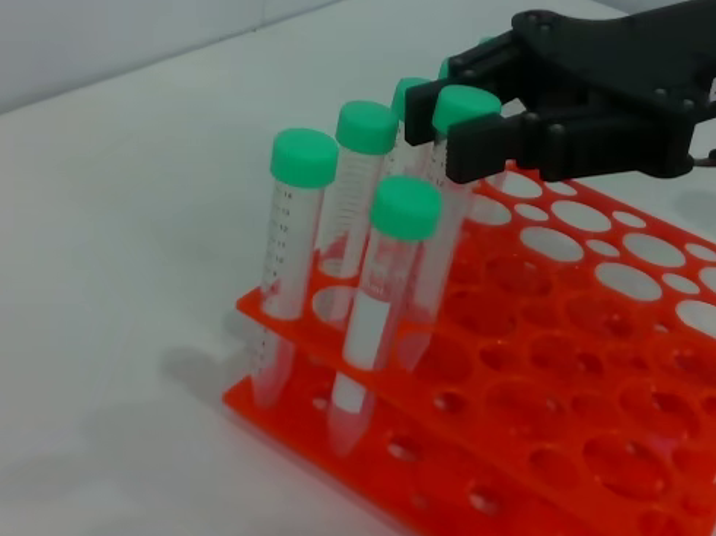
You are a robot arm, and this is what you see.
The distance between the lens and the orange-red test tube rack at (652, 430) is 314 mm.
As the crow flies, point (86, 361) to the orange-red test tube rack at (652, 430) is 212 mm.
The straight-line distance between point (278, 440) and point (567, 298) is 130 mm.
Measured from the camera, point (557, 151) is 282 mm away.
Point (418, 130) appears at a camera distance of 320 mm.
In this image, the depth of point (567, 298) is roughly 363 mm.
The z-distance from the camera to point (95, 319) is 368 mm.
